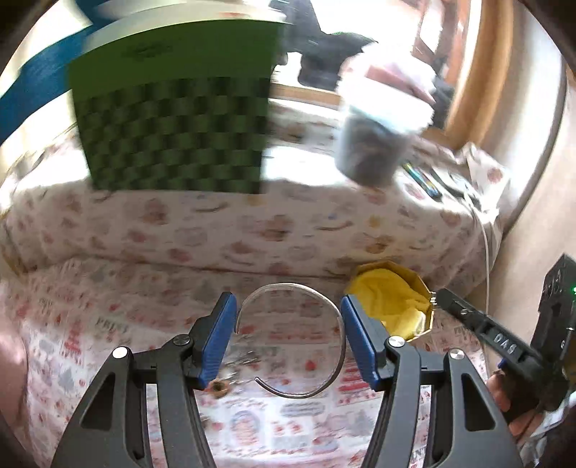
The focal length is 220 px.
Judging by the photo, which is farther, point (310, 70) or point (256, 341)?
point (310, 70)

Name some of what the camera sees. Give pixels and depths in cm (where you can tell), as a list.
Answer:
- gold box [425, 326]: 21.6 cm
- printed cloth [295, 425]: 16.4 cm
- small earring [217, 386]: 18.3 cm
- silver bangle [338, 316]
- green box [173, 122]: 12.4 cm
- blurred jar [374, 144]: 18.7 cm

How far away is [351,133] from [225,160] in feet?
0.42

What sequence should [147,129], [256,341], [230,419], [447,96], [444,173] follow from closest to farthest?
1. [147,129]
2. [230,419]
3. [256,341]
4. [444,173]
5. [447,96]

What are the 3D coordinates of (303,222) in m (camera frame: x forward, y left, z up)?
(0.233, -0.017, 0.019)

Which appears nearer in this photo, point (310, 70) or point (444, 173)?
point (444, 173)

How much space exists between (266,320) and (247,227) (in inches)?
4.33

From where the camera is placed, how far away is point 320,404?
184mm

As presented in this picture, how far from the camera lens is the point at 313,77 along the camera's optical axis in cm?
32.9

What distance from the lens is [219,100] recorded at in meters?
0.12

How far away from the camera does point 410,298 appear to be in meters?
0.26

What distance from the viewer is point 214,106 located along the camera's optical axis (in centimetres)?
12.0

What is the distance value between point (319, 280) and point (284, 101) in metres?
0.25

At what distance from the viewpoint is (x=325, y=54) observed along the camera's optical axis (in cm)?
31.0

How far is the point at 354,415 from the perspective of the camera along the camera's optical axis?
6.87 inches

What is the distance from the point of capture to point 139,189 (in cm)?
16.4

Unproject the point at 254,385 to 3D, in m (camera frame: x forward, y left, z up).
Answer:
(0.192, 0.034, -0.150)

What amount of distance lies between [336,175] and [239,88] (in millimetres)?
136
